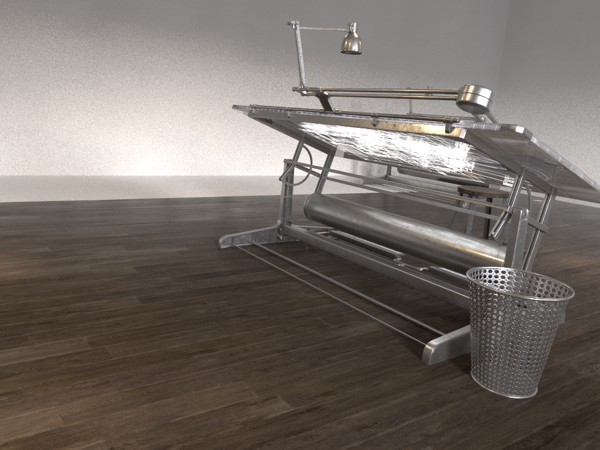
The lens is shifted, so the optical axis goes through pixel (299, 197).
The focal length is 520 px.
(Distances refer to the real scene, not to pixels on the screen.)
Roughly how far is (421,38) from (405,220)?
6.57 metres

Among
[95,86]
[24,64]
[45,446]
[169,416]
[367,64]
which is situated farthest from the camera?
[367,64]

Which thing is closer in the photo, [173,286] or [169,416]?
[169,416]

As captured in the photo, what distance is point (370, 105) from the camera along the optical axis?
827cm

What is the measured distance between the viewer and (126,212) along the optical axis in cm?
413

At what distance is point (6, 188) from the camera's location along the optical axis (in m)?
4.74

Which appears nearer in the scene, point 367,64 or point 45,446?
point 45,446

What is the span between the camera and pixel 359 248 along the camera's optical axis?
11.9ft

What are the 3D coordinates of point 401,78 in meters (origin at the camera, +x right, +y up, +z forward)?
(1.67, 1.97, 8.55)

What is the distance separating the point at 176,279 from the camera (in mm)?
2662

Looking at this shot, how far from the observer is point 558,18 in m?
9.08

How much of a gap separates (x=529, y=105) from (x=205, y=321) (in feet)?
29.5

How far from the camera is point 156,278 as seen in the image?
105 inches

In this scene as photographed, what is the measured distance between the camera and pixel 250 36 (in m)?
6.84

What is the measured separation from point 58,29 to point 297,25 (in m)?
4.08

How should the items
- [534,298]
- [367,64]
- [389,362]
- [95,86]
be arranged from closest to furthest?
[534,298] < [389,362] < [95,86] < [367,64]

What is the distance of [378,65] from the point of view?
822 centimetres

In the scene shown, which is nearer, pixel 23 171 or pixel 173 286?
pixel 173 286

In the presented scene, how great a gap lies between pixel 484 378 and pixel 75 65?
17.6 ft

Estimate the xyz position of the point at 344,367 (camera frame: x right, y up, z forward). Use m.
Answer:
(0.16, -0.61, 1.87)

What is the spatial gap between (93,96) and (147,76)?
2.23ft

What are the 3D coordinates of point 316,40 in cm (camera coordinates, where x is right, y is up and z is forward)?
(23, 226, 745)

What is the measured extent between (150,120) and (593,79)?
23.5 feet
